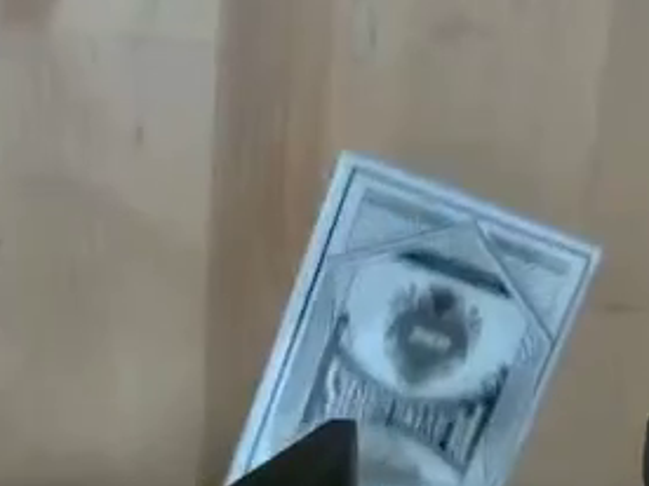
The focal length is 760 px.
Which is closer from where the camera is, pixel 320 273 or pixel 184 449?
pixel 320 273

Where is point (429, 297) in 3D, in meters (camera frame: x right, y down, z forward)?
(0.024, 0.012, 0.170)

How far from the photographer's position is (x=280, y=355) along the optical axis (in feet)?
0.564

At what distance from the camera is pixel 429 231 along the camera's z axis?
6.60 inches

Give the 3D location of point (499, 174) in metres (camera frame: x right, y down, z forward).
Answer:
(0.044, -0.017, 0.187)

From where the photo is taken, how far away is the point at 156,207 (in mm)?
186

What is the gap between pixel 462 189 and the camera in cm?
18.7

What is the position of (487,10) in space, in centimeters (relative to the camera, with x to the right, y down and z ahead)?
(3.9, -5.5, 18.0)

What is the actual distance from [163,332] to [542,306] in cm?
9.1

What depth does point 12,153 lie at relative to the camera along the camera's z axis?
0.184 m

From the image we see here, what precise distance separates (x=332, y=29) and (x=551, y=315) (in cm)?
8.3

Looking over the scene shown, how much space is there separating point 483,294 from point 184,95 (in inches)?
3.22

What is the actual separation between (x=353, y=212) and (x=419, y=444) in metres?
0.057

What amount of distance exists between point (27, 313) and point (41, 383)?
18mm

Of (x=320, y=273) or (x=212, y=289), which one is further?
(x=212, y=289)

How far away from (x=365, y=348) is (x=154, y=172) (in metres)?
0.064

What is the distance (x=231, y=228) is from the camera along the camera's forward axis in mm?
187

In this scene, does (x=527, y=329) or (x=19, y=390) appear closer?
(x=527, y=329)

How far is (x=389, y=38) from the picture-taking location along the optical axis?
7.14 inches

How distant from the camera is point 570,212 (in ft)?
0.619

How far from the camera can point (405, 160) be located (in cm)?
18.6
